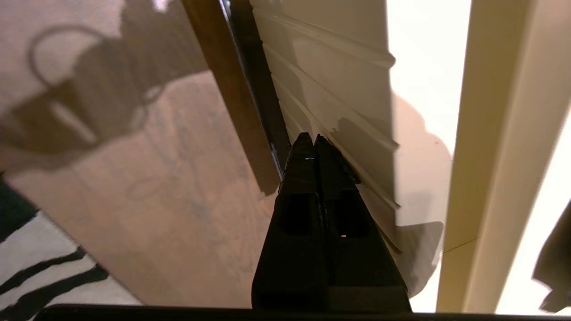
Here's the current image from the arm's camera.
Determine whether the spot at <129, 180> is located at a distance greater than 700 millimeters from the camera. True or false?
False.
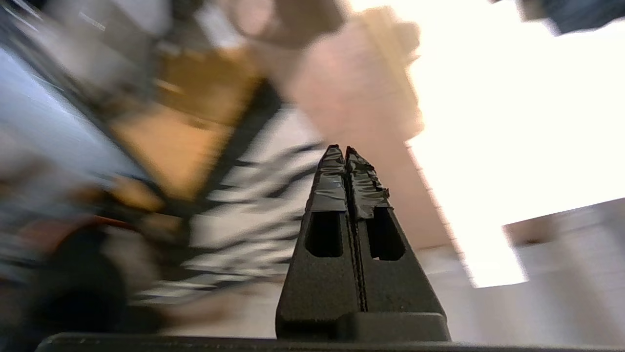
Determine whether the spot at <60, 134> is located at a distance greater than 600 millimeters from the camera. True or false?
False.
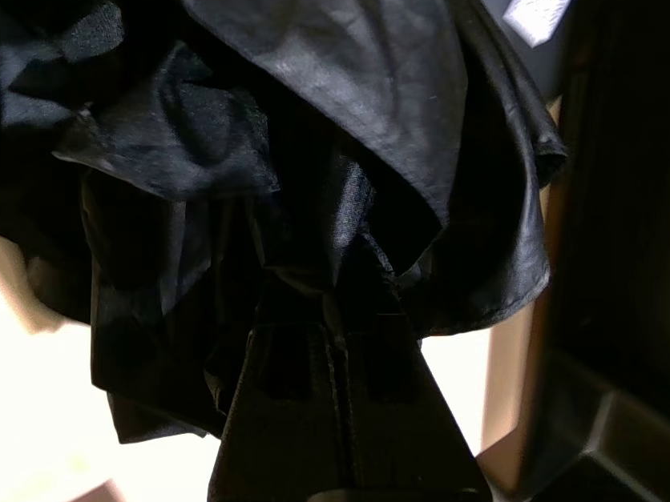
Determine whether the spot at <275, 197> is located at a distance greater than 60 millimeters from the camera. True or false?
True.
